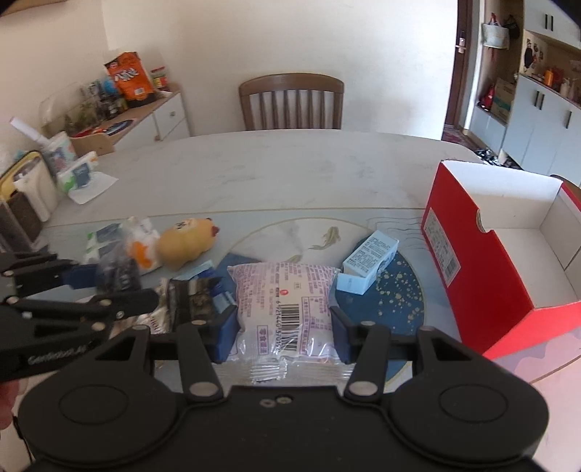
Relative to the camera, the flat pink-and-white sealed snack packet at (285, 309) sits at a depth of 0.133 m.
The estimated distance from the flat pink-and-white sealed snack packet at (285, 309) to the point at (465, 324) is 0.218 m.
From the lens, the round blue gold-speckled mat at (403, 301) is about 0.276 m away.
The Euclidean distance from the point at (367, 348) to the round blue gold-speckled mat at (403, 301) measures 0.227 m.
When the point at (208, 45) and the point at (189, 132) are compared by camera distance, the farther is the point at (189, 132).
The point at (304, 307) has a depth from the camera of 0.133 m.
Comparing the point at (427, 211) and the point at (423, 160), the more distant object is the point at (423, 160).
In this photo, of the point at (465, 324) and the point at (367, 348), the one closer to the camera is the point at (367, 348).
